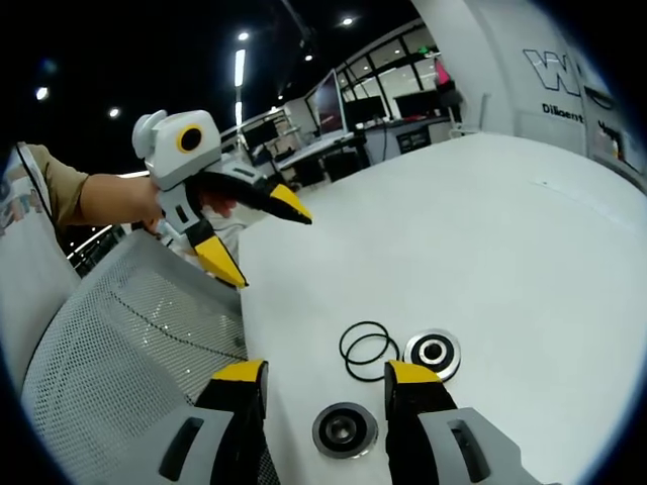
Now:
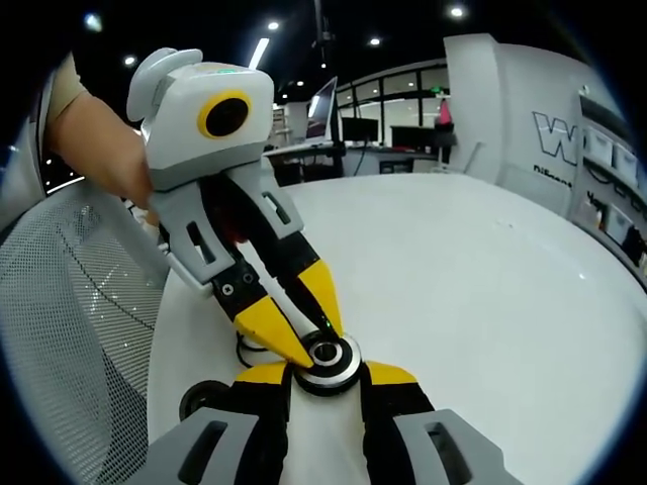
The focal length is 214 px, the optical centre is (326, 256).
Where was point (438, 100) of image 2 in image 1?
[429, 60]
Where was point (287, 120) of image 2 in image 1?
[291, 119]
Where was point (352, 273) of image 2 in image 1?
[425, 267]
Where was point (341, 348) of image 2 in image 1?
[443, 343]
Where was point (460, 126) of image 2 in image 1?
[460, 81]
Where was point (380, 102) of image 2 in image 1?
[375, 77]
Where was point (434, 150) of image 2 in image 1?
[443, 111]
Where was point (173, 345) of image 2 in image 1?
[278, 378]
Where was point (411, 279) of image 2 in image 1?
[477, 261]
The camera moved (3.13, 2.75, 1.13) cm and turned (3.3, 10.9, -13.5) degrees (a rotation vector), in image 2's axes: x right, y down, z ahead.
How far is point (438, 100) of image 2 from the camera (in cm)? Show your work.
Same point in image 1: (429, 60)
Lens distortion: too large to triangulate
Estimated depth ≈ 197.5 cm
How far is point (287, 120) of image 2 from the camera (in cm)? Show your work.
Same point in image 1: (291, 119)
Lens distortion: too large to triangulate
Estimated depth ≈ 348.3 cm
